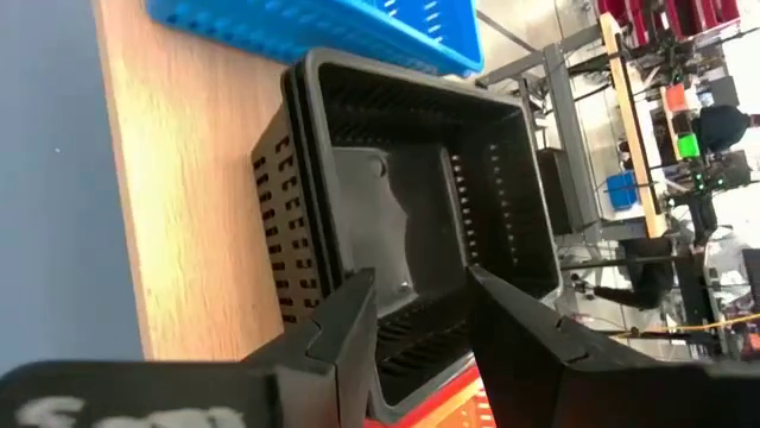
<question>How far do I shift left or right to line up with the basket at 439,25 in meters? Digits only. Count left as positive.</question>
<answer>-0.024</answer>
<question>How far forward of the tool tip is the basket at 439,25, along the tool axis in meters? Digits only.</question>
<answer>0.158</answer>
